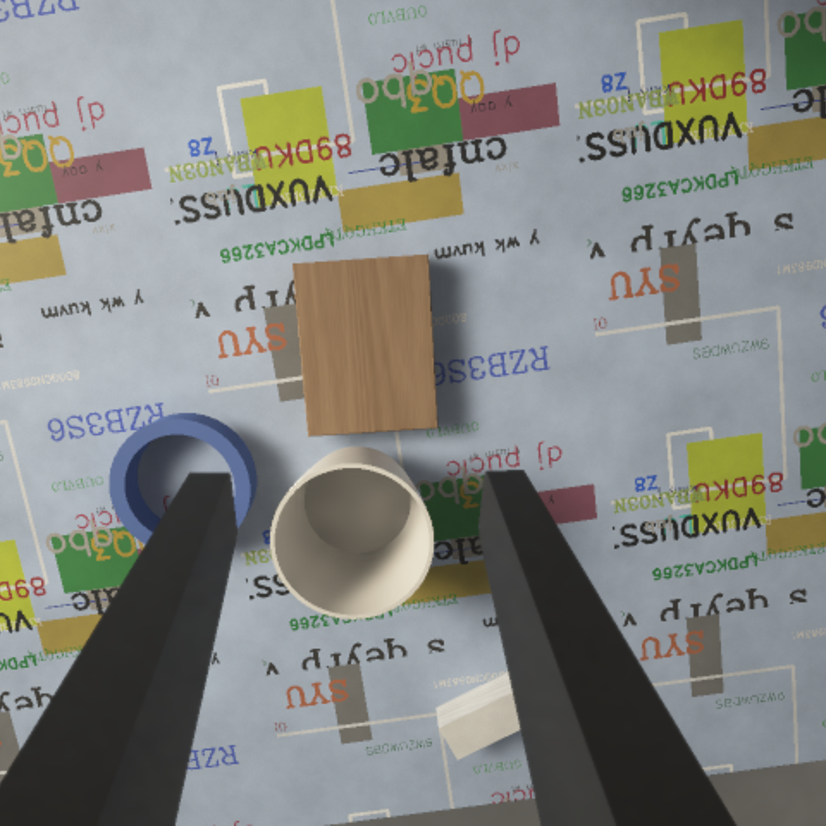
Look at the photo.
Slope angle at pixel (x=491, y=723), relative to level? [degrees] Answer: 0
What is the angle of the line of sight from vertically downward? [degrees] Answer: 10
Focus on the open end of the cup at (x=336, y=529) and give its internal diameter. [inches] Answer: 4
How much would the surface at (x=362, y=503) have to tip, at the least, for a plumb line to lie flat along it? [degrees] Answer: 90
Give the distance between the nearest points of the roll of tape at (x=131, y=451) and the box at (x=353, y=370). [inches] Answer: 2
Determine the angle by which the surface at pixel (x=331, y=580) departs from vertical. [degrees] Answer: 6
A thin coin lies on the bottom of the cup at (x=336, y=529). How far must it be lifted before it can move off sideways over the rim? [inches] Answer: 3
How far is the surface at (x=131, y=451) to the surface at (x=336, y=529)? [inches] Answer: 6
